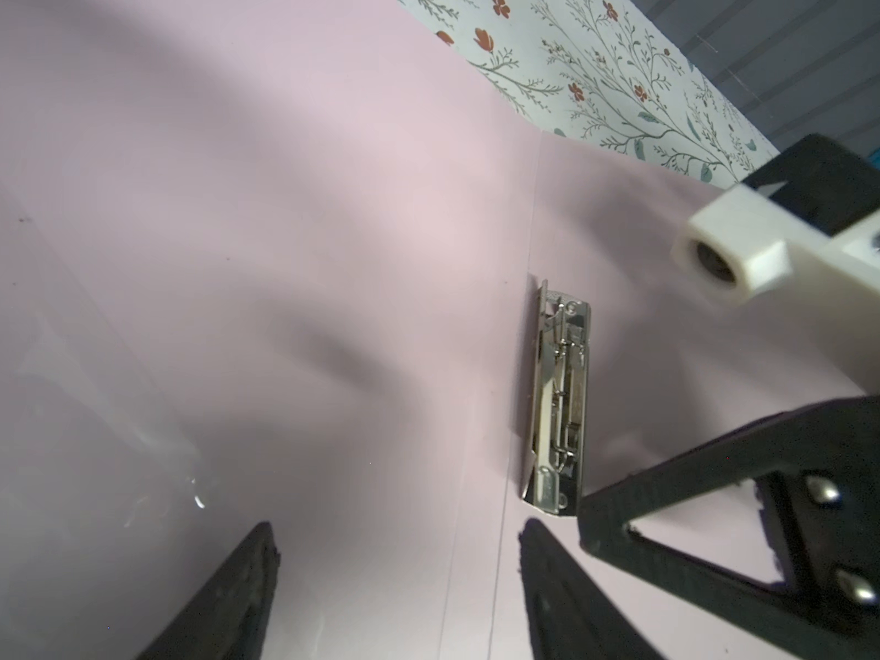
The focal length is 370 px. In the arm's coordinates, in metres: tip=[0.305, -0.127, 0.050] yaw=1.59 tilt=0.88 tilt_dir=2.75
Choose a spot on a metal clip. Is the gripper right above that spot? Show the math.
Metal clip: pixel (548, 479)
Where the gripper would land: (346, 523)
Error right in the image ≈ 0.088 m
Error up in the image ≈ 0.010 m
Image right, in the arm's axes = (cos(yaw), sin(yaw)) = (cos(1.59), sin(1.59)) = (-0.019, 1.000)
Image up, in the arm's axes = (-sin(yaw), cos(yaw)) = (-1.000, -0.019)
Move = error right × image right + error up × image up = 0.088 × (-0.019, 1.000) + 0.010 × (-1.000, -0.019) = (-0.012, 0.088) m
New position = tip + move = (0.305, -0.127) + (-0.012, 0.088) = (0.293, -0.039) m
Length of the move = √((-0.012)² + 0.088²) = 0.089 m
Lined up (within 0.02 m)? 0.089 ≥ 0.02, so no
